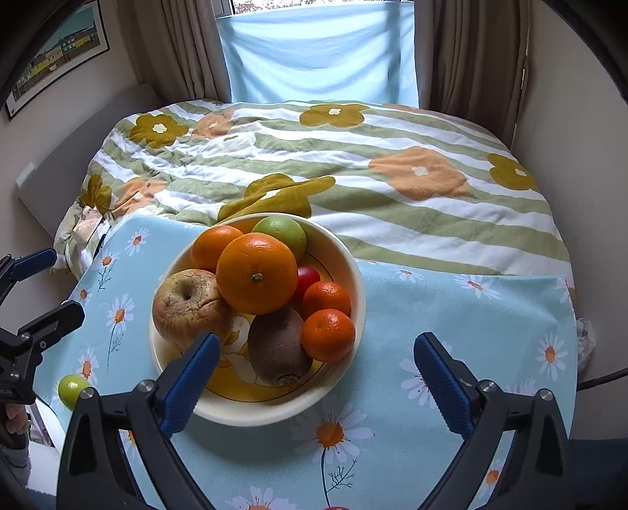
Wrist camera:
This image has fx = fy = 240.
Check whether the distance from the camera to the cherry tomato at column 308, row 276 exceeds 15 cm. Yes
What is the depth value of the apple at column 188, row 308? In cm, please. 15.5 cm
How far does the camera sit from the cream bowl at column 355, row 283? In cm, please. 18.9 cm
How much depth separates the surface at column 412, row 372 from the surface at column 490, row 216? In cm, please. 29.2 cm
quick check: the flowered striped quilt at column 353, row 165 or the kiwi at column 276, row 348 closer to cam? The kiwi
